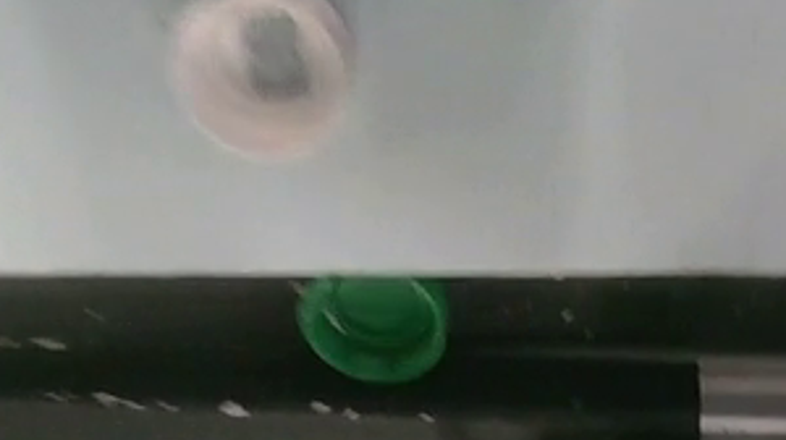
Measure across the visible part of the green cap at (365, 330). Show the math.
Actual size ≈ 3.1 cm
Opposite edges: (302, 330), (446, 330)
Size in the image = 446 − 302 = 144 px
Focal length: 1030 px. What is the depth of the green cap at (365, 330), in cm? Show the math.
Distance = focal length × actual size / size in the image = 1030 × 3.1 / 144 = 22.2 cm
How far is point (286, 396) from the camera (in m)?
0.229
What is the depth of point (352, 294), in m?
0.217
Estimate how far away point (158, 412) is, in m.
0.240
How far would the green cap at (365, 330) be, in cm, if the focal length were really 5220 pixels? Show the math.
Distance = focal length × actual size / size in the image = 5220 × 3.1 / 144 = 112.4 cm
